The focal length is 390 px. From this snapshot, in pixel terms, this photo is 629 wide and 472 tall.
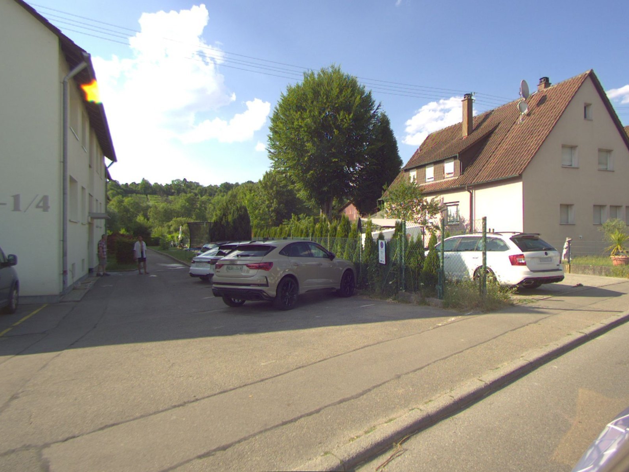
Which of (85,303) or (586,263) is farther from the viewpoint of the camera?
(586,263)

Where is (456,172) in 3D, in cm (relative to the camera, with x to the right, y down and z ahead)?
(853, -369, 2366)

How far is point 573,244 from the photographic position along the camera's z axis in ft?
65.0

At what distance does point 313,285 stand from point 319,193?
29771 mm

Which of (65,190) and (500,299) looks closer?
(500,299)

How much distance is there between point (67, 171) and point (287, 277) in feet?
25.0

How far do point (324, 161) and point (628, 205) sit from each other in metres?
23.9

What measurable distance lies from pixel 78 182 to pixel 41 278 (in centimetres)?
461

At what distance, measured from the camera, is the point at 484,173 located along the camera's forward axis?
21225 mm

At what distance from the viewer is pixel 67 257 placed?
11.2 metres

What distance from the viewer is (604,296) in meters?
8.86

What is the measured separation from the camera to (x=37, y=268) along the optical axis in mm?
9756

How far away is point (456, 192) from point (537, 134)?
16.8ft

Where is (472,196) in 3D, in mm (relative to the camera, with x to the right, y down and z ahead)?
(8859, -2146, 22107)

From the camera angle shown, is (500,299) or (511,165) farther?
(511,165)

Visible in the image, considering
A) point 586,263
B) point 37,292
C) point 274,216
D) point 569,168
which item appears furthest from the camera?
point 274,216

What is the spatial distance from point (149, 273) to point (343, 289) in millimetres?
11546

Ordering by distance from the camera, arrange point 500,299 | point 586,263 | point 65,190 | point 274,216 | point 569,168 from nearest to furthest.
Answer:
point 500,299, point 65,190, point 586,263, point 569,168, point 274,216

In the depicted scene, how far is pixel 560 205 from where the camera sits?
766 inches

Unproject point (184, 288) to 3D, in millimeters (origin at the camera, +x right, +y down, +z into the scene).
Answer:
(-4583, 1764, 13713)

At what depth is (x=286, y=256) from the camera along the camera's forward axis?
878 centimetres

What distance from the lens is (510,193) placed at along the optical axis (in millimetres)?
19591

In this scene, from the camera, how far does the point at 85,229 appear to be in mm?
15306
